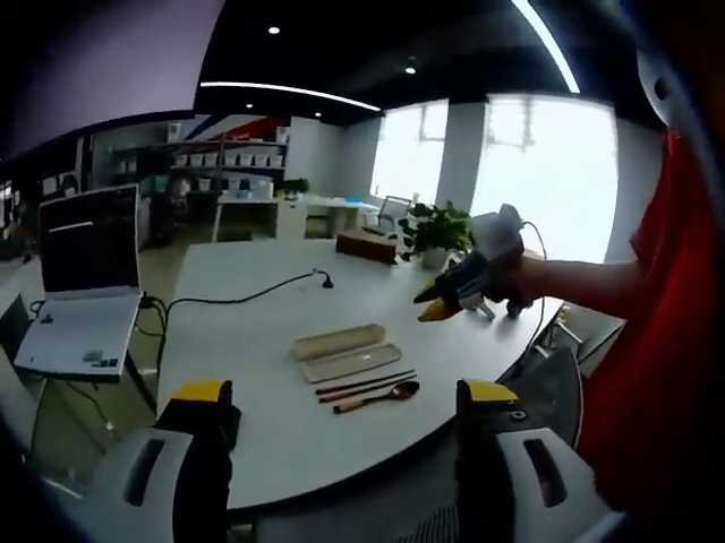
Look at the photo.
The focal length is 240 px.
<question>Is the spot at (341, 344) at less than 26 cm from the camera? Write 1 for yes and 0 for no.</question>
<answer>0</answer>
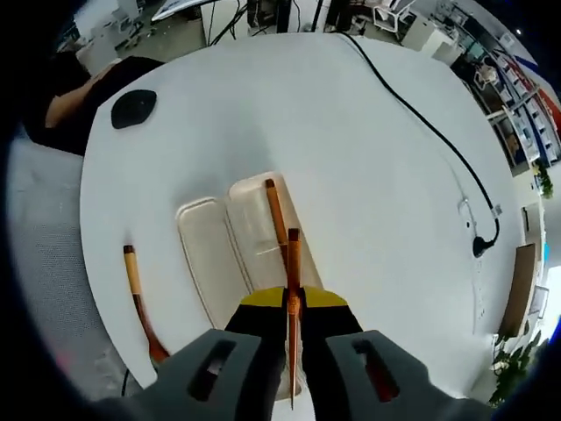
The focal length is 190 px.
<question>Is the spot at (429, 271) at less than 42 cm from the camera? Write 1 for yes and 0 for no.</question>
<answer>1</answer>
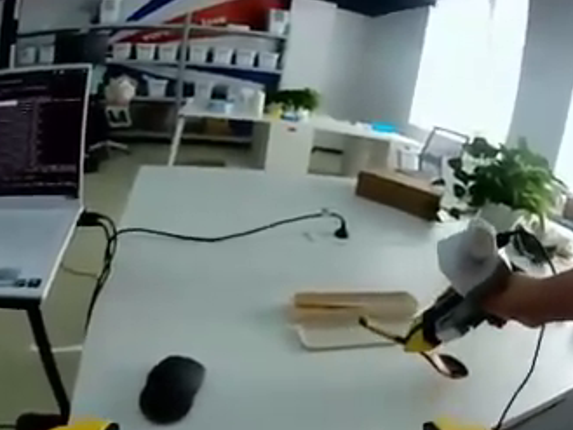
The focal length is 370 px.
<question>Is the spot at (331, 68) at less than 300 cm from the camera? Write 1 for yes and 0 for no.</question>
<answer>0</answer>
